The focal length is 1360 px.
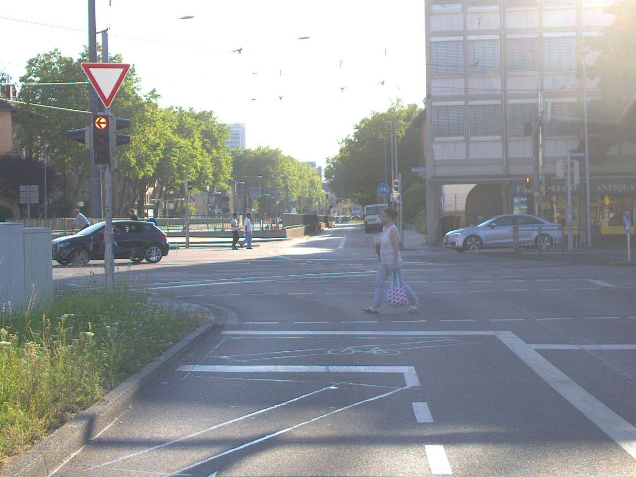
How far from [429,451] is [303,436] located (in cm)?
108

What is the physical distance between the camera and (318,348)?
51.0 ft

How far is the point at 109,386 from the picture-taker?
10.2 metres

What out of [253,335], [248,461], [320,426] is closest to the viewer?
[248,461]

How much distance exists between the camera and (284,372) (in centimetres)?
1322

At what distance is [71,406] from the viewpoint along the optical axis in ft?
32.4

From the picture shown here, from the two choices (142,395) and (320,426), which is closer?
(320,426)

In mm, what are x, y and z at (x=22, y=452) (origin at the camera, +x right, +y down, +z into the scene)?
(-1748, 1260, 8043)

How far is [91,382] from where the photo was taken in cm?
1072

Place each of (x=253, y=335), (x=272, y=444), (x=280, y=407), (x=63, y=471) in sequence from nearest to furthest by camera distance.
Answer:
(x=63, y=471), (x=272, y=444), (x=280, y=407), (x=253, y=335)

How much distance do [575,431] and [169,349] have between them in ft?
17.2

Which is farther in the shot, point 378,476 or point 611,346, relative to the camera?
point 611,346

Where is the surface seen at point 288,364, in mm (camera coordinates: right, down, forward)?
(-301, 1285, 14004)

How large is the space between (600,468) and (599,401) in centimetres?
293

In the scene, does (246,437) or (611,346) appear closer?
(246,437)

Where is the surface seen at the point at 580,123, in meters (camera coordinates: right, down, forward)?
(12.49, -5.45, 64.91)

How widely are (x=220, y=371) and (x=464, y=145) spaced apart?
53.3m

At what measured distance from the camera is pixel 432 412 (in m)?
10.7

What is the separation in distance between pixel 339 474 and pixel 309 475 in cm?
19

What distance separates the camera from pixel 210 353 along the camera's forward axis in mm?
14884

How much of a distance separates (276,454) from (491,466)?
53.9 inches

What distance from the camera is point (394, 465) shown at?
8358 mm

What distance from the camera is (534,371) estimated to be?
43.7 ft
